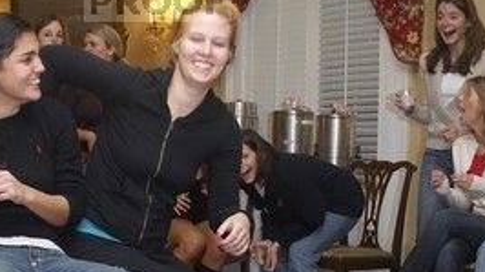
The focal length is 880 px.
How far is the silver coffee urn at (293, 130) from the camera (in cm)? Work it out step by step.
Edges: (293, 99), (293, 153)
Real size ≈ 31.5 cm
Size in the image = 153 - 99 = 54 px
Depth = focal length · real size / size in the image = 880 · 31.5 / 54 = 513.3 cm
